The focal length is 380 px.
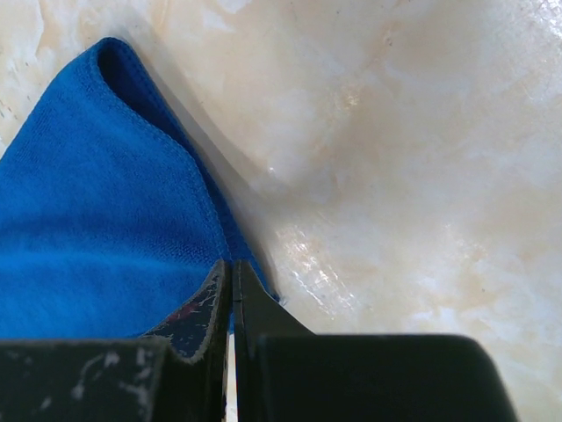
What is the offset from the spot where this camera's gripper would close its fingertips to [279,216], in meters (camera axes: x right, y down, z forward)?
(0.017, -0.019, 0.022)

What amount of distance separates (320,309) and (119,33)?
0.508ft

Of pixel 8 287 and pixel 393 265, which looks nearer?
pixel 393 265

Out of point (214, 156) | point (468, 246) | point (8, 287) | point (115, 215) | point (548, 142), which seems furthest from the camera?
point (8, 287)

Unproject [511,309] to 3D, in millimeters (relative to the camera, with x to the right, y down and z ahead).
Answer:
(87, 37, 151)

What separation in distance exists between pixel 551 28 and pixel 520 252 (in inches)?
2.84

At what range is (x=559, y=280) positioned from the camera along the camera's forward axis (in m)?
0.140

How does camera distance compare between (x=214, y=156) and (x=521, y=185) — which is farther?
(x=214, y=156)

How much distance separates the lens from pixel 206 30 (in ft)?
0.479

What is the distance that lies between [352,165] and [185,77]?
0.257ft

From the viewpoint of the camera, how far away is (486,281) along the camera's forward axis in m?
0.150

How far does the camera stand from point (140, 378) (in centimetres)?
3.1

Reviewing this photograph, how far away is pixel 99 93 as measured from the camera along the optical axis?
17.3 centimetres

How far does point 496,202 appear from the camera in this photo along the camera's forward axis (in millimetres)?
137

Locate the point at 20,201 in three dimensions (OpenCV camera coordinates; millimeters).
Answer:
(-176, -6, 239)

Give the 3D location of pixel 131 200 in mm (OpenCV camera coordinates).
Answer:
(-83, -6, 203)

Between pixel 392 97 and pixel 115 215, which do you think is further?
pixel 115 215

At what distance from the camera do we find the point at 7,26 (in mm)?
180

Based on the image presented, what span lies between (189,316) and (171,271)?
0.440ft

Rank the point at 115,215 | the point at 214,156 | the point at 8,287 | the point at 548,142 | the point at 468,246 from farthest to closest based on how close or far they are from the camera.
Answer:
the point at 8,287
the point at 115,215
the point at 214,156
the point at 468,246
the point at 548,142

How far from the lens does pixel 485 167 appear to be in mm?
133

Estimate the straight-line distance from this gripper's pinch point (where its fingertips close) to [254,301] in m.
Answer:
0.051

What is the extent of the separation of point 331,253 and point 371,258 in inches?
0.67

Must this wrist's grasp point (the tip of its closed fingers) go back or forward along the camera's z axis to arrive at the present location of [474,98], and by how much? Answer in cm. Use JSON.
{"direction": "back", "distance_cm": 2.2}

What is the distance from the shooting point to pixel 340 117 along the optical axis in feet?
0.469

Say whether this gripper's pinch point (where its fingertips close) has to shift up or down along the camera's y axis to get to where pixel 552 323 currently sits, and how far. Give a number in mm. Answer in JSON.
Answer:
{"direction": "down", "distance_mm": 20}

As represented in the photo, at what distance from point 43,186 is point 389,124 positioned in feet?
0.677
